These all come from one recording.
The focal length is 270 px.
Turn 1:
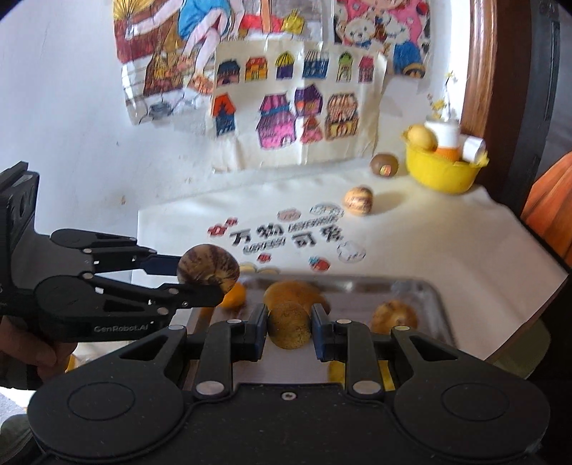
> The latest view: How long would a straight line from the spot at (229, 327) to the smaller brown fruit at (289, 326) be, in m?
0.042 m.
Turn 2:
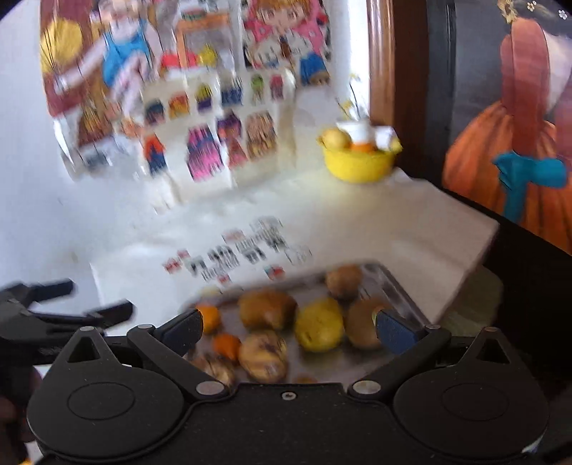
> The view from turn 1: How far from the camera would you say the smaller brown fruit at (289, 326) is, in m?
0.126 m.
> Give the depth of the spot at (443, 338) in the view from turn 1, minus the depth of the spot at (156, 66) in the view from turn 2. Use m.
-0.101 m.
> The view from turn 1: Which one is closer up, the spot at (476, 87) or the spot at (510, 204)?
The spot at (476, 87).
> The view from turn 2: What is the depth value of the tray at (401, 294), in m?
0.338 m.
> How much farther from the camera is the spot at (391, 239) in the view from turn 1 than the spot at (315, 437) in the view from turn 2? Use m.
0.368 m.
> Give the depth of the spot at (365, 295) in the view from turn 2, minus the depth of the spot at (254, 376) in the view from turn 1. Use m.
0.112 m.
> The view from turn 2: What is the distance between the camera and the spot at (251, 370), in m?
0.249 m.
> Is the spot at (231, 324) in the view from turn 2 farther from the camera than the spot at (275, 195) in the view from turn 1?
No.
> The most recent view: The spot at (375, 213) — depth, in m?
0.529 m.
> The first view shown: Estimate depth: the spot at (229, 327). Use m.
0.091 m.
